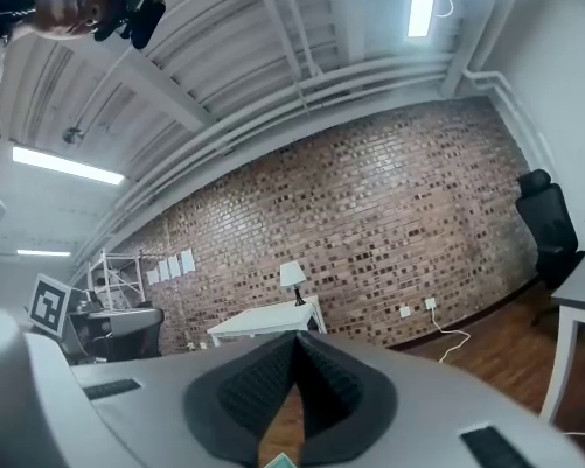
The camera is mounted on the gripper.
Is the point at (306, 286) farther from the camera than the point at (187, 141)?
No
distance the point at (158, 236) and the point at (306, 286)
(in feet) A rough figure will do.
8ft
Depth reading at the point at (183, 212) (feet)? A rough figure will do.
7ft
